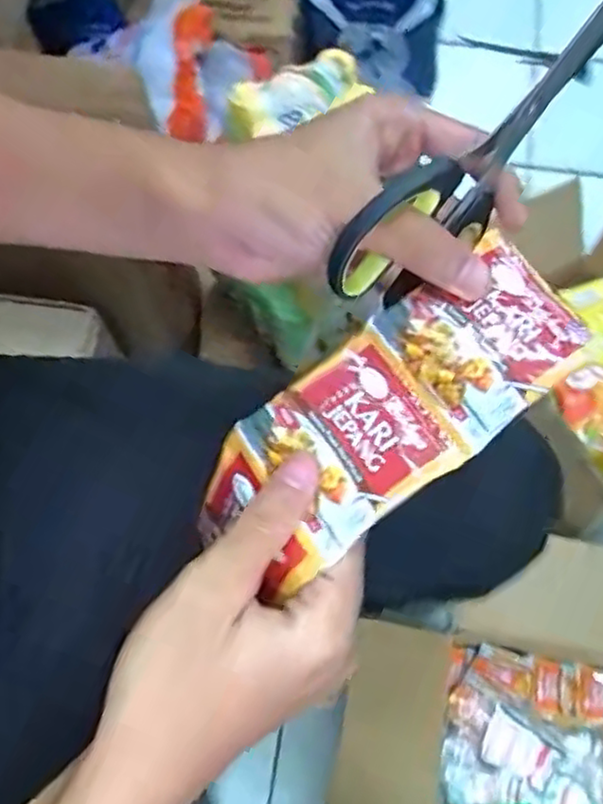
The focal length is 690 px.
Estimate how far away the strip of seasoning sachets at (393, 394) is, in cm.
29.1
